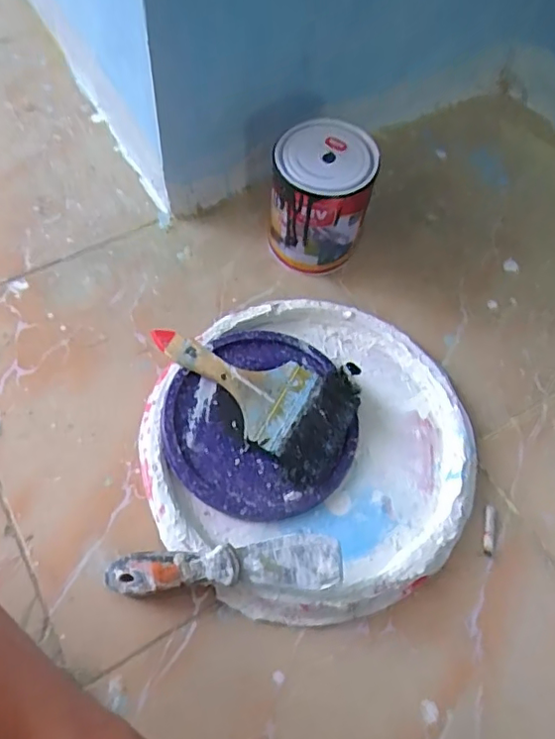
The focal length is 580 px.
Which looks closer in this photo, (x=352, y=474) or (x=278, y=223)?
(x=352, y=474)

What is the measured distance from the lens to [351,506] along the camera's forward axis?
1.778 ft

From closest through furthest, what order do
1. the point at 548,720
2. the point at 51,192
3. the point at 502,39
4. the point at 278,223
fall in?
the point at 548,720 → the point at 278,223 → the point at 51,192 → the point at 502,39

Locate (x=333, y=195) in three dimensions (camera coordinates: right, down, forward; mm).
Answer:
(54, -168, 562)

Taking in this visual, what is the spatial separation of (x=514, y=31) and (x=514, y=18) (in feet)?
0.07

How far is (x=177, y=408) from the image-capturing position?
1.807ft

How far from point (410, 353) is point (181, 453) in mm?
256

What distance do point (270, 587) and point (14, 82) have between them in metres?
0.76

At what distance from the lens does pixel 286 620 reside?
48.9 cm

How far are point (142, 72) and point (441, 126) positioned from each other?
0.40 m

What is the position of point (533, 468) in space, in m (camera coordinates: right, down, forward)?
(0.252, 0.097, 0.575)

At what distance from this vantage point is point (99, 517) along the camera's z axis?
52.5 cm

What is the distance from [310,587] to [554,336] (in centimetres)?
39.6

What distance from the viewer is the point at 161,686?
18.57 inches

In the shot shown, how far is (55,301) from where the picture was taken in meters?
0.63

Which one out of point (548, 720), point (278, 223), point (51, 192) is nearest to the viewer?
point (548, 720)

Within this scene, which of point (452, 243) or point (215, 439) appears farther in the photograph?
point (452, 243)

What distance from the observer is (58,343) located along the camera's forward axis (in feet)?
1.99

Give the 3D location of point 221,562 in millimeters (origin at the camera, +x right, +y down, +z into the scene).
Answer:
(-45, 156, 473)

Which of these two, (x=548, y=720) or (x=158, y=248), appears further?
(x=158, y=248)

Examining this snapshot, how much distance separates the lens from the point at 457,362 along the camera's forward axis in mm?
625

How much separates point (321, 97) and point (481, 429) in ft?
1.41

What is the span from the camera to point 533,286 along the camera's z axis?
2.253 feet
